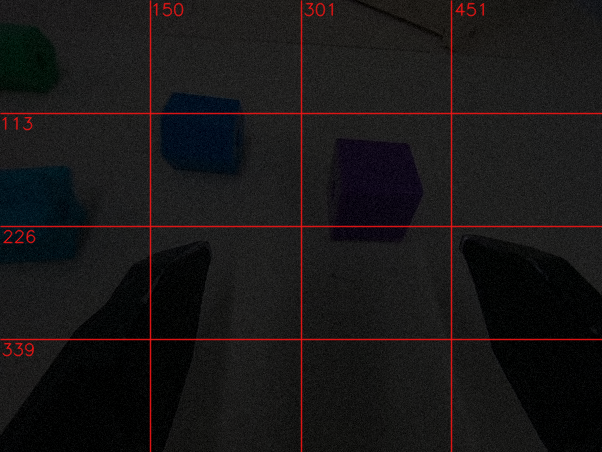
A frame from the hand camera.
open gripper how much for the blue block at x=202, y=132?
approx. 0.034 m
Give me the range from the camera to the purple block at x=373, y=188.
approx. 0.129 m
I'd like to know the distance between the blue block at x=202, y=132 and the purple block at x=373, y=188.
approx. 0.074 m
